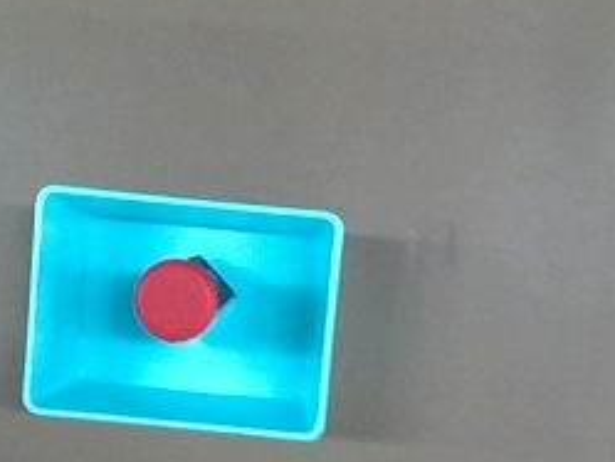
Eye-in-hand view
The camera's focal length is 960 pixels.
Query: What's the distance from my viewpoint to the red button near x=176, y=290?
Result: The red button near x=176, y=290 sits about 45 cm away.
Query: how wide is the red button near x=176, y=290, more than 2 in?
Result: no
